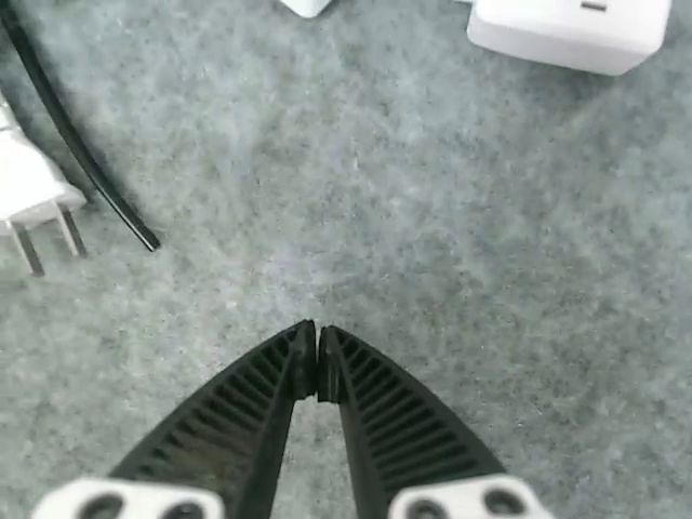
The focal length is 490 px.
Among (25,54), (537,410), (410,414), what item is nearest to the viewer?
(410,414)

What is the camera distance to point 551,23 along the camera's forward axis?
0.129 m

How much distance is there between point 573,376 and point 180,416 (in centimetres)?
12.2

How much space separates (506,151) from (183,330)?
0.111m

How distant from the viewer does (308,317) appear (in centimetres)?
14.6

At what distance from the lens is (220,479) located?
78 millimetres

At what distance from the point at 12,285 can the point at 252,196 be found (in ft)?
0.235

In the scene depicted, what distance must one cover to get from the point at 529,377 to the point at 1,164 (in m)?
0.165

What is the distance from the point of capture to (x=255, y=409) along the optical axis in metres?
0.095

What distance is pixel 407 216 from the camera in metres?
0.148

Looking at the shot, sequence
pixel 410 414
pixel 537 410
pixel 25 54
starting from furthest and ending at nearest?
1. pixel 537 410
2. pixel 25 54
3. pixel 410 414

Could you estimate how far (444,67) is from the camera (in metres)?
0.147

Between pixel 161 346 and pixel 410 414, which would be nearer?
pixel 410 414

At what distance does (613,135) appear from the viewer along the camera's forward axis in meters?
0.153

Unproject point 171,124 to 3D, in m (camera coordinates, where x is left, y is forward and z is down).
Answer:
(0.053, 0.140, -0.039)

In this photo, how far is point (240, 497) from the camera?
0.074 m

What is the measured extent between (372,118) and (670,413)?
137 millimetres

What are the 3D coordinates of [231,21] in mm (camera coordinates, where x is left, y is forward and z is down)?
(36, 140, -68)

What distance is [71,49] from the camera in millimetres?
136

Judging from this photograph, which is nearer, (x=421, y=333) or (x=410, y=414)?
(x=410, y=414)

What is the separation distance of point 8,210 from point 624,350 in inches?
7.35

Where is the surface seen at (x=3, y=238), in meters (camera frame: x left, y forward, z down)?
(0.099, 0.137, -0.006)
